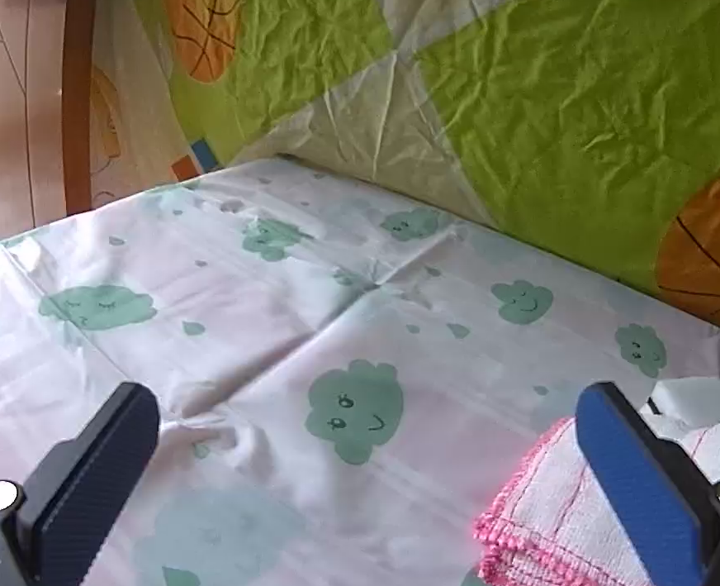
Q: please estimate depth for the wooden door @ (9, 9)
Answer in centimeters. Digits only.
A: 51.7
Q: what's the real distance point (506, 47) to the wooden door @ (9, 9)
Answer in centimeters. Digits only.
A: 68.9
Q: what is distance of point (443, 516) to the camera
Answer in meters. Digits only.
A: 0.192
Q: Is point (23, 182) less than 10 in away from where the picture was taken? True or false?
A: false
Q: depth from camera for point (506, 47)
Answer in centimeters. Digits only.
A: 33.0
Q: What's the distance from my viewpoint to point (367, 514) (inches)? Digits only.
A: 7.4
